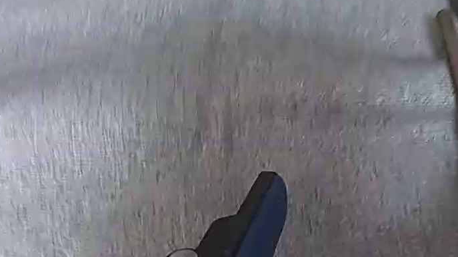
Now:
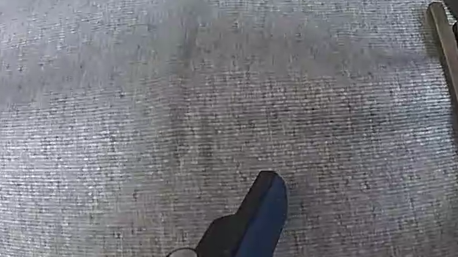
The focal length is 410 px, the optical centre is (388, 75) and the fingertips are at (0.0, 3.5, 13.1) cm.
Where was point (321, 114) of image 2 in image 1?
[337, 107]
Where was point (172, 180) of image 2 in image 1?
[194, 164]
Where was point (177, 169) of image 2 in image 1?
[199, 153]
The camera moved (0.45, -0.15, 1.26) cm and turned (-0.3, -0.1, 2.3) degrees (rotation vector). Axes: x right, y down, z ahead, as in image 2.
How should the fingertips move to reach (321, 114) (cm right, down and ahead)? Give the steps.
In image 1: (337, 107)
Lens distortion: small
Without the rotation = (337, 107) rotated by (0.3, 0.1, -2.3) degrees = (339, 107)
Parallax in x = 339 - 321 = 18 px
Pixels from centre = 339 - 388 = -49 px
Depth = (focal length * move right - pixels from centre * move ahead) / parallax = (410 * 0.45 - (-49) * 1.26) / 18 = (184.5 - (-61.74)) / 18 = 246.24 / 18 = 13.7 cm
Right of the camera = (x - centre x) * depth / focal length = (321 - 388) * 13.7 / 410 = -2.2 cm
Down from the camera = (y - centre y) * depth / focal length = (114 - 75) * 13.7 / 410 = 1.3 cm
Offset = (right, down, depth) - fingertips = (-2.2, 1.3, 13.7) - (0.0, 3.5, 13.1) = (-2.2, -2.2, 0.6) cm
Between the fingers? no
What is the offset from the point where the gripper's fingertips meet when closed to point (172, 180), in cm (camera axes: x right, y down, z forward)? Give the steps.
In image 1: (194, 164)
Lens distortion: too large to triangulate
Estimated depth ≈ 11.9 cm
Right of the camera ≈ -7.2 cm
Down from the camera ≈ 3.5 cm
Offset = (right, down, depth) - fingertips = (-7.2, 3.5, 11.9) - (0.0, 3.5, 13.1) = (-7.2, 0.0, -1.2) cm
Between the fingers? no
